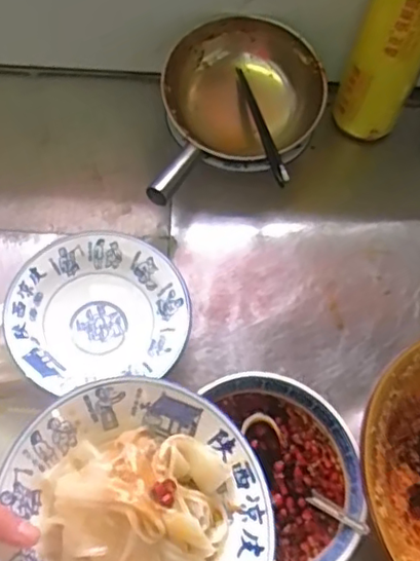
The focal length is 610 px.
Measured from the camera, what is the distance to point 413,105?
3.014ft

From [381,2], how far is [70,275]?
1.575ft

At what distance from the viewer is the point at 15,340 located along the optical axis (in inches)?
25.18

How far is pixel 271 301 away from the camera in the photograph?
75.9 cm

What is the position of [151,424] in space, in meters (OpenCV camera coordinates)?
(-0.049, 0.112, 0.504)

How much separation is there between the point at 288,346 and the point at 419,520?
20.8 cm

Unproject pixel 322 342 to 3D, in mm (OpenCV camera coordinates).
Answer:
(127, 67, 743)

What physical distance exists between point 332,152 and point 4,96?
1.638 ft

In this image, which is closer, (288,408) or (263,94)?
(288,408)

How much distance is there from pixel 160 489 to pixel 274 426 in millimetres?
206

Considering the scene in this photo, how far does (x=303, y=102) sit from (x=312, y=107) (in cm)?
1.4

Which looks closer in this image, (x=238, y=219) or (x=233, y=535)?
(x=233, y=535)

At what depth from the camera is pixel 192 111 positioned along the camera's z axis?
800mm

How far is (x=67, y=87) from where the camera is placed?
0.883 metres

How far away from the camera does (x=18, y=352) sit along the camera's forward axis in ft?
2.093

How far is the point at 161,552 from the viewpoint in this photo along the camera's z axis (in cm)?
44.1

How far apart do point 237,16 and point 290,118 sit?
160 mm

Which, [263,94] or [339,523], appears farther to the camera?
[263,94]

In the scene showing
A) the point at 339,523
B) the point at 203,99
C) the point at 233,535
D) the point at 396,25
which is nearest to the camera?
the point at 233,535

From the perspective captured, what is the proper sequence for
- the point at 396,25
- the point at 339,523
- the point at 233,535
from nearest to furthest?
the point at 233,535 < the point at 339,523 < the point at 396,25

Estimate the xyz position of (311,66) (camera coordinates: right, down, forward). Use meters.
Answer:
(0.135, -0.286, 0.798)

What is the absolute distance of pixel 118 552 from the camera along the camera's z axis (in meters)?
0.438

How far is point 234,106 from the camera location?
32.30 inches
